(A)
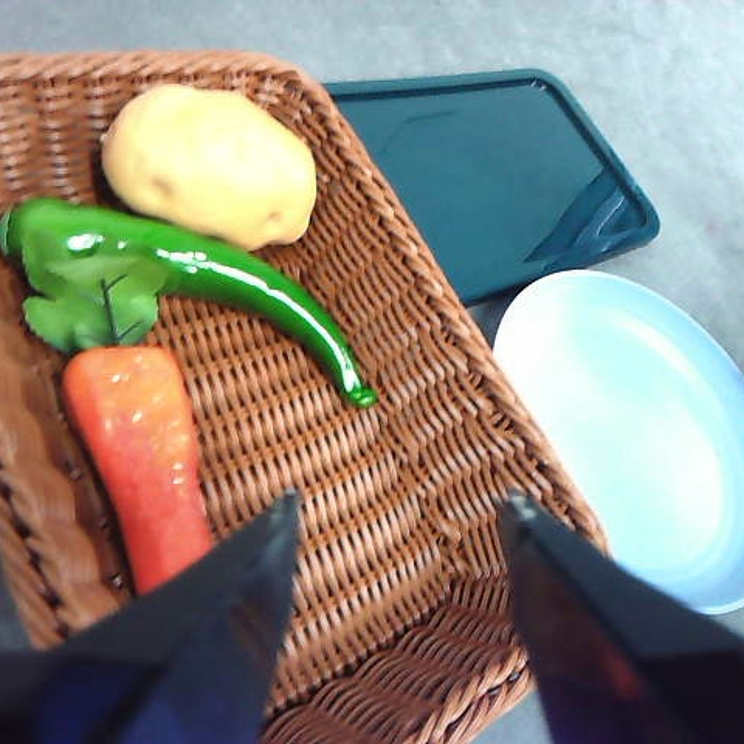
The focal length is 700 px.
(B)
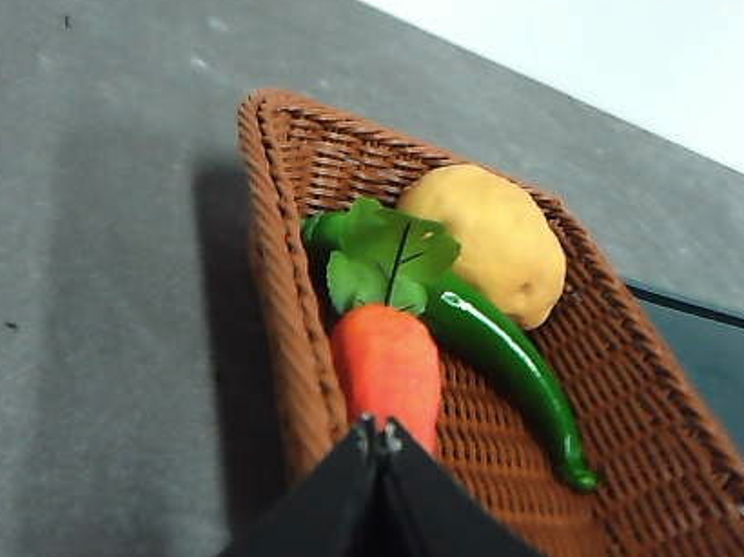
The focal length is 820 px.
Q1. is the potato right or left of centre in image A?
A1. left

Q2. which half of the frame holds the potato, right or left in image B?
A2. right

